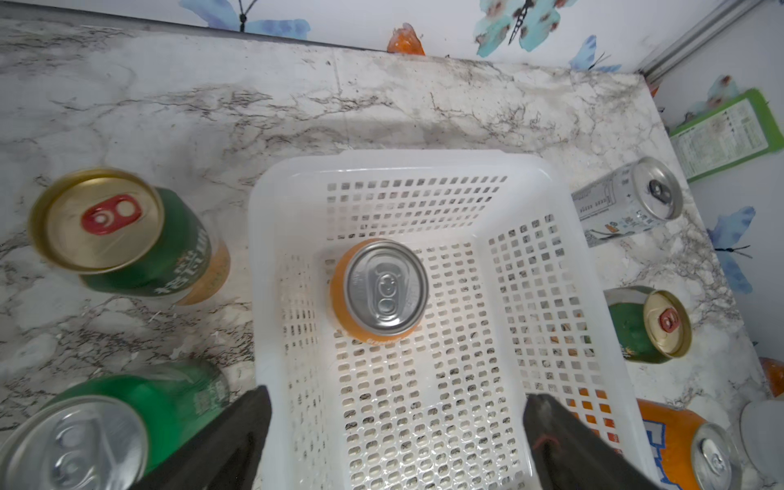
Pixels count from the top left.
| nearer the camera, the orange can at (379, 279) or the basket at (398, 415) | The orange can. |
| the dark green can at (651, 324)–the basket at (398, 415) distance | 23.4cm. |
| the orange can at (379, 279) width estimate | 6.0cm. |
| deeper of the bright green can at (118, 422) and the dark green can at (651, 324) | The dark green can. |
